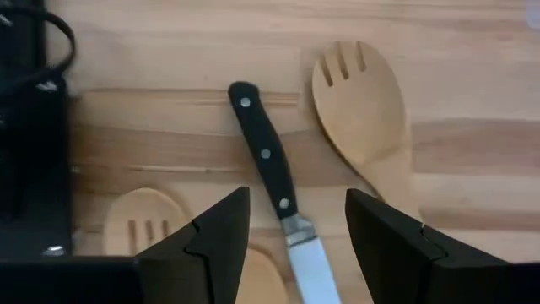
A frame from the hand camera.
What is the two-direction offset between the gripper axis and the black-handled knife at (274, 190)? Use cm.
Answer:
Go 0.9 centimeters left and 3.8 centimeters down.
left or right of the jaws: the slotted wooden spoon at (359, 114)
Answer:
I'm going with right.
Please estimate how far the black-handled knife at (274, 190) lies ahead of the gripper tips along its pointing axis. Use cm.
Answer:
Close to 8.4 centimeters.
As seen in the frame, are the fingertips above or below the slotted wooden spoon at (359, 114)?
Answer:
The fingertips appear below the slotted wooden spoon at (359, 114) in the frame.
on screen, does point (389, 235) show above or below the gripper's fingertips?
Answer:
In the shot, point (389, 235) is below the gripper's fingertips.
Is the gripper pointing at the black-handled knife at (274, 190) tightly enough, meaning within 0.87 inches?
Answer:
No.
